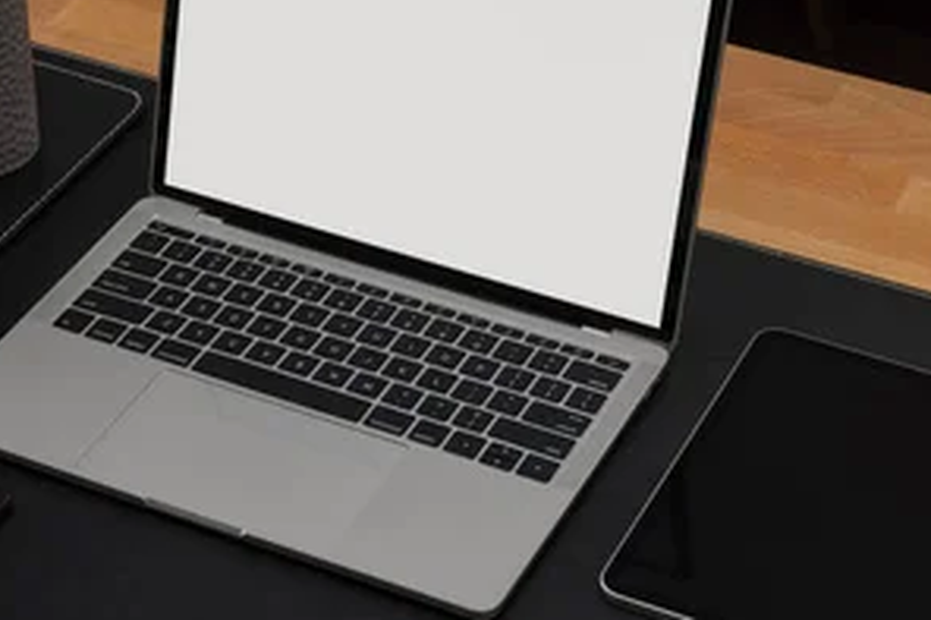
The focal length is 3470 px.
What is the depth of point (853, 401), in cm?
165.3
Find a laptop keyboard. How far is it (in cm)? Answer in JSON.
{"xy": [350, 347], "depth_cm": 166.9}
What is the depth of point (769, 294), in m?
1.728
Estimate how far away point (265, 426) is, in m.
1.629
